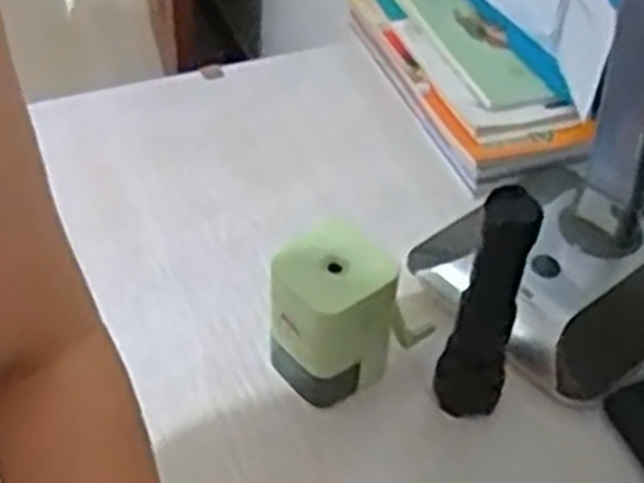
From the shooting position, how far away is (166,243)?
74.4cm

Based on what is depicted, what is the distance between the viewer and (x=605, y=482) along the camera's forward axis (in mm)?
626

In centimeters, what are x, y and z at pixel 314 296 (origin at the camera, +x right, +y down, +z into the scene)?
(-0.4, 3.3, 58.6)

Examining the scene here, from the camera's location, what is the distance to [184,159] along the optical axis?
2.632 feet

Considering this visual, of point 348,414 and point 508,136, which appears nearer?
point 348,414

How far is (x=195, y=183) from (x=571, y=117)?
30.1cm

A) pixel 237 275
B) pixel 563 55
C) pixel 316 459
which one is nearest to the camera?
pixel 316 459

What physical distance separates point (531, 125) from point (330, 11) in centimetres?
86.0

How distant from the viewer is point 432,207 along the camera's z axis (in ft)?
2.516

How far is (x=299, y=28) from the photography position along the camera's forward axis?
1.710 m

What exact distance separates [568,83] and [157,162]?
0.338 meters

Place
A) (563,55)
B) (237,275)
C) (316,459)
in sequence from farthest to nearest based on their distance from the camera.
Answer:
1. (563,55)
2. (237,275)
3. (316,459)

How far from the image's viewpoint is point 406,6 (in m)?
0.878

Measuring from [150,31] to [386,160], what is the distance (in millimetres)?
1514

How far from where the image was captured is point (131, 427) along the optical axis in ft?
1.292

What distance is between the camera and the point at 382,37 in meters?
0.887

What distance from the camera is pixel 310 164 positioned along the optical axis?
80.2cm

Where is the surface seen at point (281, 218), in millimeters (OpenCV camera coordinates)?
(-32, -18, 765)

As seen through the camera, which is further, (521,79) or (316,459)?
(521,79)

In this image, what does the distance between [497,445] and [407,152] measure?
267 millimetres

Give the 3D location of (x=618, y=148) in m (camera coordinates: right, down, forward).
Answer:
(0.185, -0.059, 0.636)

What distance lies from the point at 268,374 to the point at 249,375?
0.013 metres

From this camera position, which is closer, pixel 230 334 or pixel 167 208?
pixel 230 334
